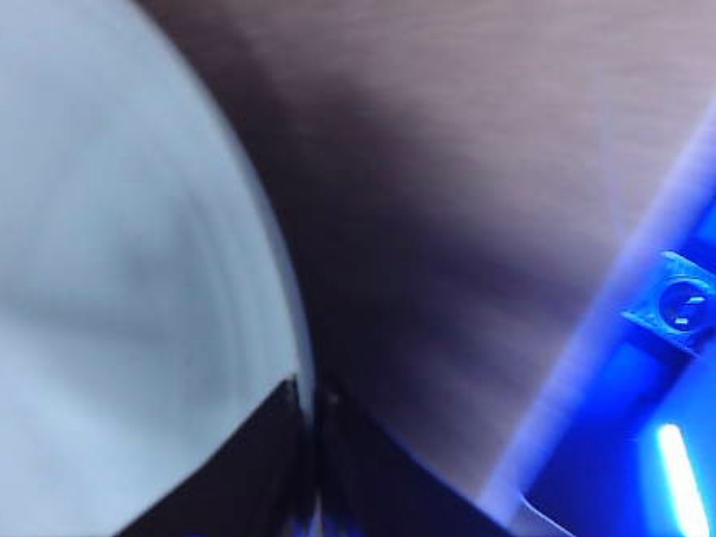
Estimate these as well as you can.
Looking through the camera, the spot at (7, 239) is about 17.0cm away.
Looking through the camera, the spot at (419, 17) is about 14.8cm away.
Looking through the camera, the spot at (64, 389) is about 17.4cm away.
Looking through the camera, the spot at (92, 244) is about 16.3cm away.
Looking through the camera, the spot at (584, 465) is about 15.2cm away.
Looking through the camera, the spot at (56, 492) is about 17.7cm away.
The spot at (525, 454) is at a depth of 15.4cm.
